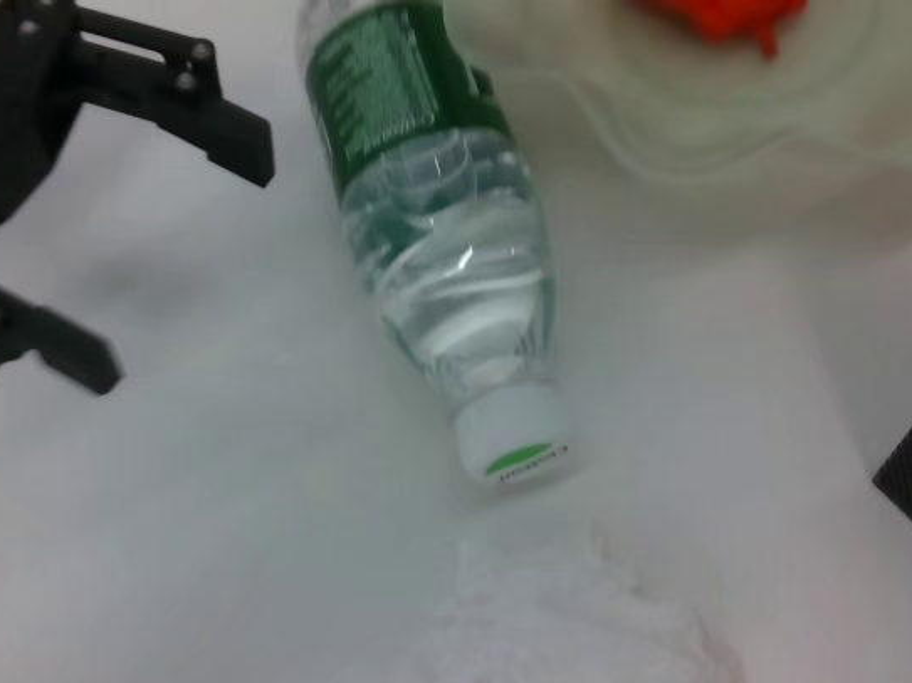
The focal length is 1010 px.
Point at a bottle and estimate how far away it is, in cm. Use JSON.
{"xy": [439, 220], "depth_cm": 28.0}
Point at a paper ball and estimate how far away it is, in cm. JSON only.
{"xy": [580, 673], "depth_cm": 28.0}
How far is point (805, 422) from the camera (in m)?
0.295
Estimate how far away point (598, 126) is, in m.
0.303
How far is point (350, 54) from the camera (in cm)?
30.3
